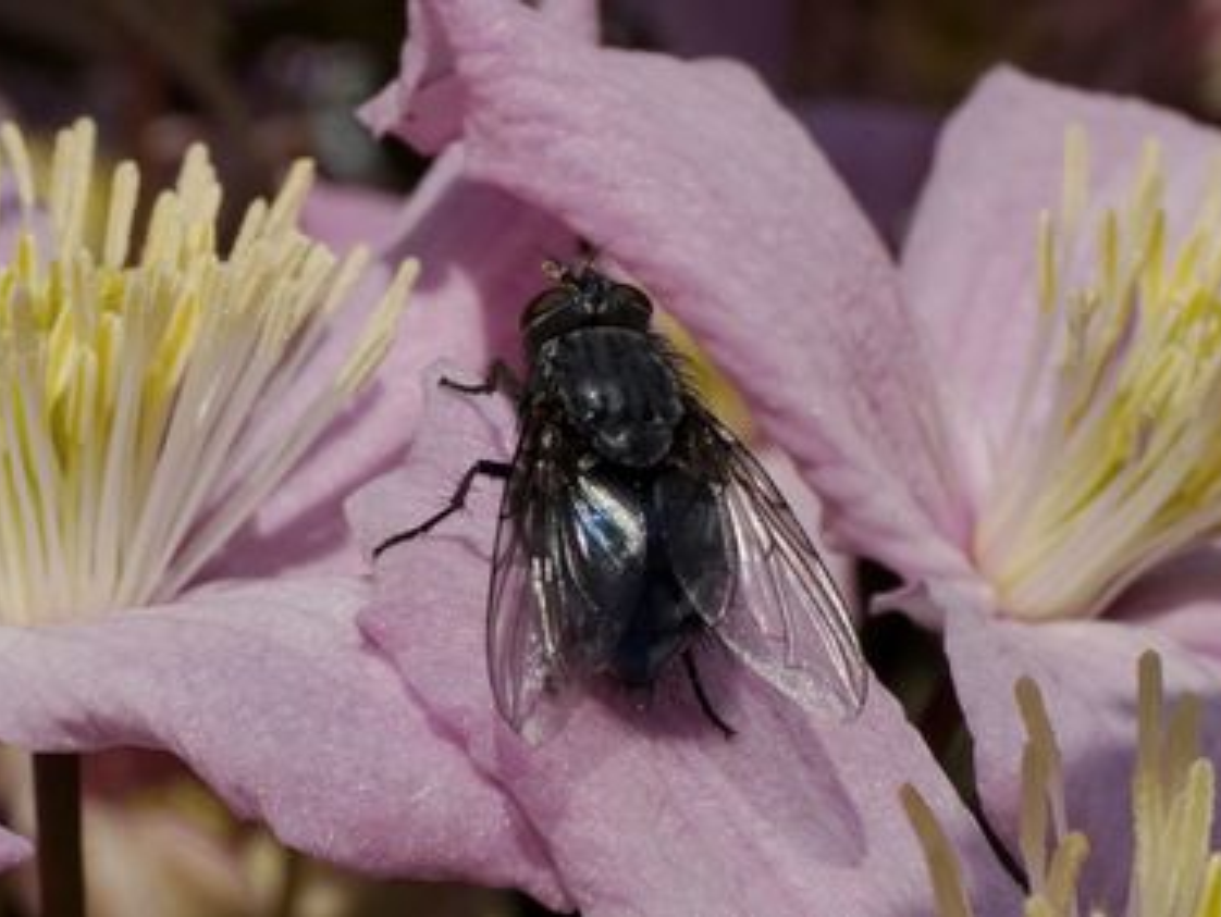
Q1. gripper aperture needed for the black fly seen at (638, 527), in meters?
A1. 0.008m.

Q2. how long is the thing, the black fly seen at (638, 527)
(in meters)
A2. 0.013m.

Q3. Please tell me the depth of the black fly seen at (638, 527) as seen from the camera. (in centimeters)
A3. 12.4cm.

